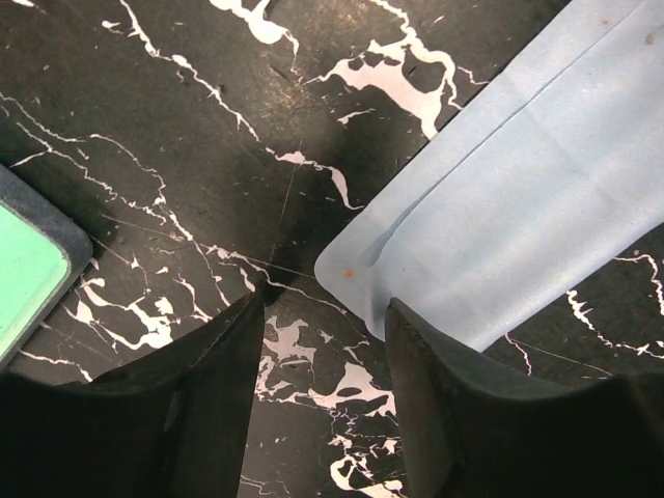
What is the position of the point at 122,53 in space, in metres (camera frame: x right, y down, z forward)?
(-0.062, -0.061, 0.123)

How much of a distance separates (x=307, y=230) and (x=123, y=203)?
0.214 feet

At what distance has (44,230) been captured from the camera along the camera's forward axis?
0.426 feet

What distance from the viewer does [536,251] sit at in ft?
0.461

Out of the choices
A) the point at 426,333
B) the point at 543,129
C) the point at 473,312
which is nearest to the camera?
the point at 426,333

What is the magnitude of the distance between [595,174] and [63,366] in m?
0.216

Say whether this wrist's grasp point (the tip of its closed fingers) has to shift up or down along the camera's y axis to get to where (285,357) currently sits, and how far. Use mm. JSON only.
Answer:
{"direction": "down", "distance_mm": 24}

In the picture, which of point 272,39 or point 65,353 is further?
point 65,353

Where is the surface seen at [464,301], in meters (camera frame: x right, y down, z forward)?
(0.052, 0.018, 0.150)

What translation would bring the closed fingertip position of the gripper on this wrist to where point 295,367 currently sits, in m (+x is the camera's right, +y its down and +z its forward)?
(-0.010, 0.028, 0.017)

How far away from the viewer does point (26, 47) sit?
12.4 centimetres

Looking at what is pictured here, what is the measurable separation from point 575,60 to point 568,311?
86 millimetres

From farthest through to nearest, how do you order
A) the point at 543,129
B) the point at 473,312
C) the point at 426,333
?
the point at 473,312 > the point at 543,129 > the point at 426,333

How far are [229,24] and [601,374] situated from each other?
0.604ft

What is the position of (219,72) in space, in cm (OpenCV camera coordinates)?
(-3.2, -5.5, 12.4)

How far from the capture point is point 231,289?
6.04 inches

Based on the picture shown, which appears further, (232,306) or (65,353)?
(65,353)

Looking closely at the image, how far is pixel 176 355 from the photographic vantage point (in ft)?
0.290

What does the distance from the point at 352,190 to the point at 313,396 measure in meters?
0.090

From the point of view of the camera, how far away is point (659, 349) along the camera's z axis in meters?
0.154

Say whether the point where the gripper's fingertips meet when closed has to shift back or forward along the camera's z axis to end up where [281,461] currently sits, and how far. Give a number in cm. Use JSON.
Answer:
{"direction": "forward", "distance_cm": 3.8}

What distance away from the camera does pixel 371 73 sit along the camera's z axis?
0.122 metres

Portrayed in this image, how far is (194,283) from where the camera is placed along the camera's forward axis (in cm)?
15.3

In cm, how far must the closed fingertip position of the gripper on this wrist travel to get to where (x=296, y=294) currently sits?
1.0

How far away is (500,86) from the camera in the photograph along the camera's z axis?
0.396 feet

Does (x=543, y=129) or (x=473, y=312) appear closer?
(x=543, y=129)
